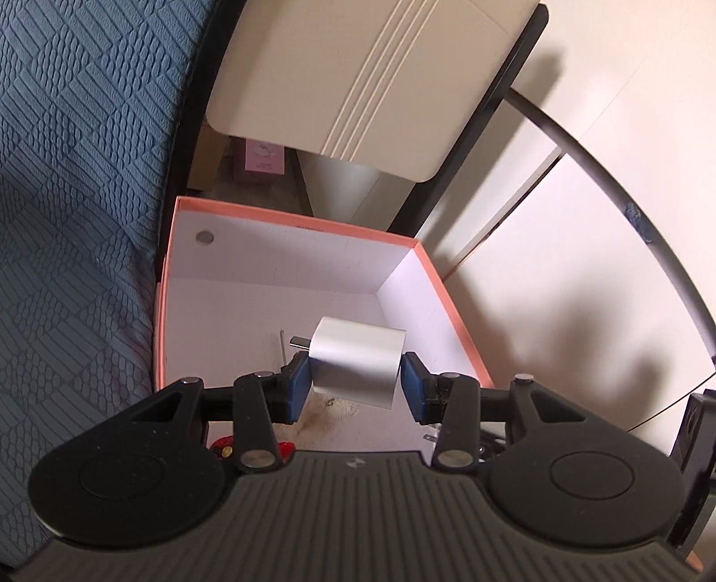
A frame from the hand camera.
Query: What is the Euclidean distance between the spot at (302, 457) and the spot at (560, 41), in mm? Digits only.
Result: 650
Query: What is the Euclidean distance between the spot at (212, 266) and the spot at (125, 230), in mm? Digits only.
Result: 127
Query: What is the Euclidean distance between the spot at (253, 146) and the spot at (185, 46), in mm? Digits only.
Result: 942
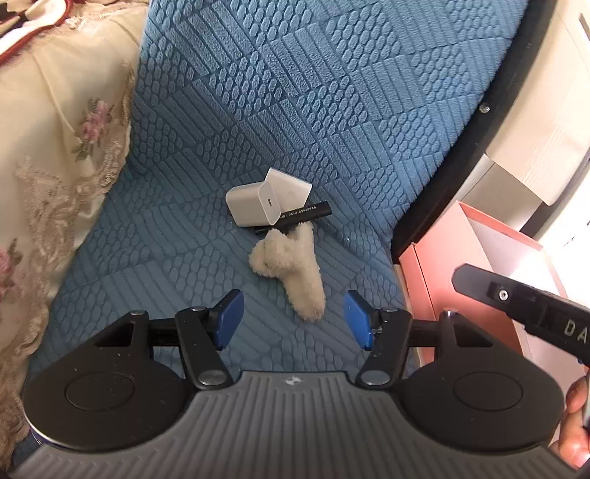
Query: What is the Euclidean distance between the spot at (152, 165) and the spot at (328, 363), in mm? Digits only.
Result: 296
Query: What is the Euclidean distance between the spot at (72, 118) and the spot at (373, 60), in mm? Digits only.
Result: 284
Query: What is the Euclidean distance between the spot at (321, 359) and the spot at (381, 200), in mm? Digits only.
Result: 214
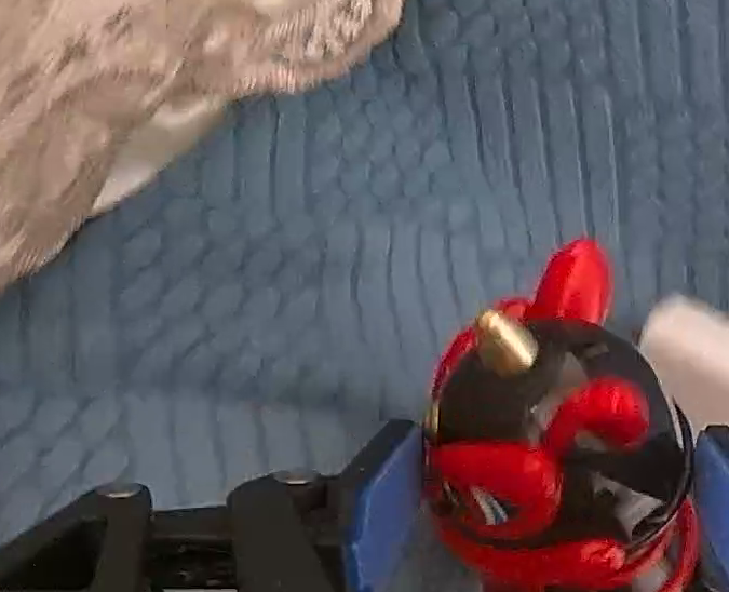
Query: What is the Euclidean distance between the spot at (716, 391) and the spot at (264, 75), in mm? Digits only.
Result: 161
Query: What is the Euclidean distance between the spot at (228, 209) and the spot at (660, 219), in mm? Digits only.
Result: 139
Query: What is the Euclidean distance between the spot at (619, 392) and the spot at (368, 545), in mm? Digits only.
Result: 59
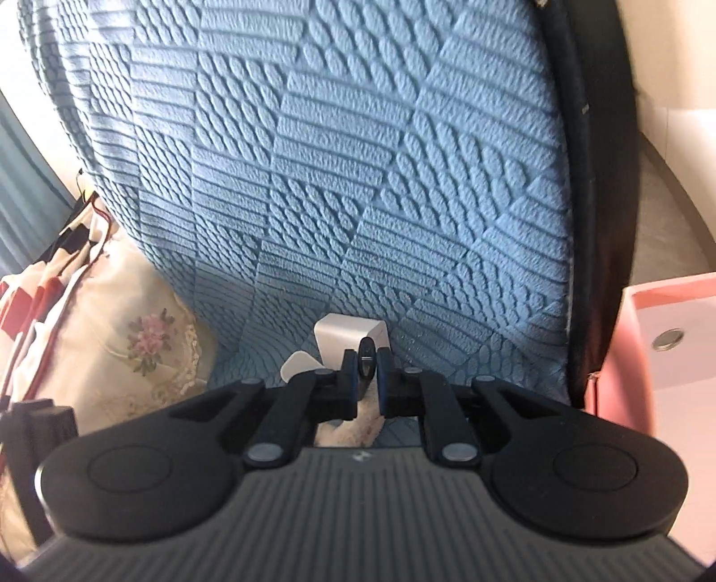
Query: What is the Euclidean distance between the spot at (162, 515) and the spot at (260, 391), in mm? Digits only.
Result: 50
Query: What is the Euclidean distance between the spot at (517, 59) and the spot at (300, 516), in mm? Digits only.
Result: 140
Query: What is the Euclidean distance between the spot at (597, 91) and the spot at (299, 409), in mm? Digits only.
Result: 137
